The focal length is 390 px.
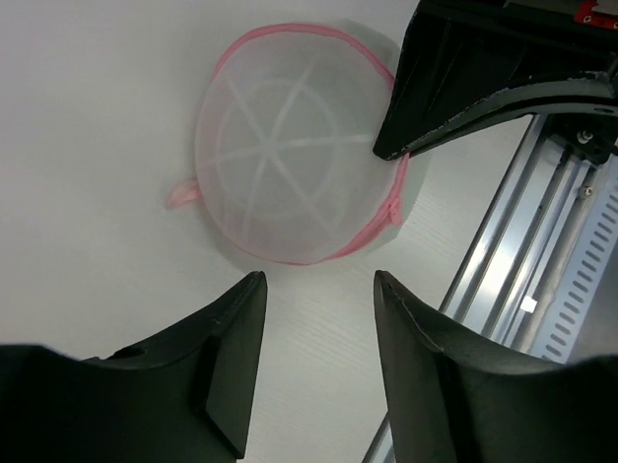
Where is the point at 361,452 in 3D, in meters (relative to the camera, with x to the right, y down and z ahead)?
(0.042, 0.179, 0.308)

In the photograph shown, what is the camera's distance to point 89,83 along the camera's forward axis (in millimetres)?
296

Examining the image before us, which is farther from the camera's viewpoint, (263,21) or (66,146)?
(263,21)

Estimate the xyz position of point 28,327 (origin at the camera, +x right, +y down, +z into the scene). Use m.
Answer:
(-0.199, 0.068, 0.273)

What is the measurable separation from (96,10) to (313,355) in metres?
0.323

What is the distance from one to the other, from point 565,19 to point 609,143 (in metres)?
0.300

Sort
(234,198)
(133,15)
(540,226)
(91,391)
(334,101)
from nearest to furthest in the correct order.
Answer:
(91,391) < (334,101) < (234,198) < (133,15) < (540,226)

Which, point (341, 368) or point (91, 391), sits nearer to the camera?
point (91, 391)

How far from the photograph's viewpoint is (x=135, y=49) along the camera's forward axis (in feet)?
1.000

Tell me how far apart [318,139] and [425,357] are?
18.7 centimetres

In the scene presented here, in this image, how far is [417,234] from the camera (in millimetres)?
334

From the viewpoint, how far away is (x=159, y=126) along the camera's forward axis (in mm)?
303

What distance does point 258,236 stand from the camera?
0.878 ft

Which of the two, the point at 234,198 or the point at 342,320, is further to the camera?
the point at 342,320

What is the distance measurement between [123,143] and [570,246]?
1.327 ft

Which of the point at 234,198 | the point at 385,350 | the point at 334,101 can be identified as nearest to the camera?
the point at 385,350

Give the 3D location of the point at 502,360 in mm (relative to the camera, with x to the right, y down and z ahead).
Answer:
(33, 22, 66)

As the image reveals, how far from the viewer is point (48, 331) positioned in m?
0.276

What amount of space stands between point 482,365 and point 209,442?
0.181ft

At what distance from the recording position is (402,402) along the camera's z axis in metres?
0.096

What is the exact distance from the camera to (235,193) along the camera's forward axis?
0.878 ft

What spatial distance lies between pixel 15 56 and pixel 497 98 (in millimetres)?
334

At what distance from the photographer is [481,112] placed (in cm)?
18.9
